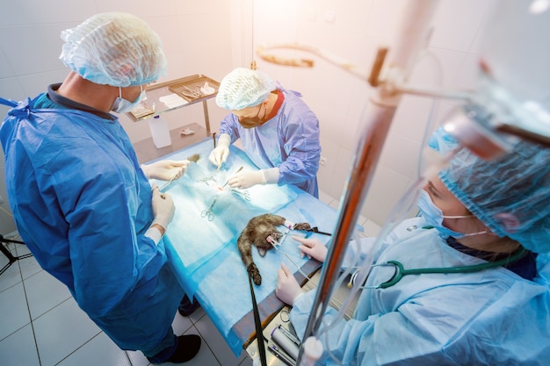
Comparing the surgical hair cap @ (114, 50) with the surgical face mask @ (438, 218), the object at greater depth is the surgical hair cap.
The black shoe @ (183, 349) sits one hundred three centimetres from the camera.
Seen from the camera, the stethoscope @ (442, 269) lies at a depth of fifty-five centimetres.
